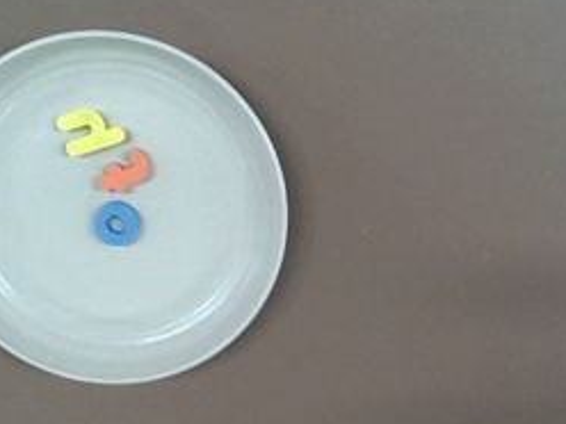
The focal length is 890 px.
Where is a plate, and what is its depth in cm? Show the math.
Position in the image: (106, 188)
Edges: (106, 33), (106, 381)
Apparent span = 381 - 33 = 348 px
Physical span ~ 19.8 cm
Depth = focal length * physical span / apparent span = 890 * 19.8 / 348 = 50.6 cm
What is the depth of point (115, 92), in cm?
48.7
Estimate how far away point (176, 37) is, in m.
0.487
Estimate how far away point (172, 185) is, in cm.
50.9
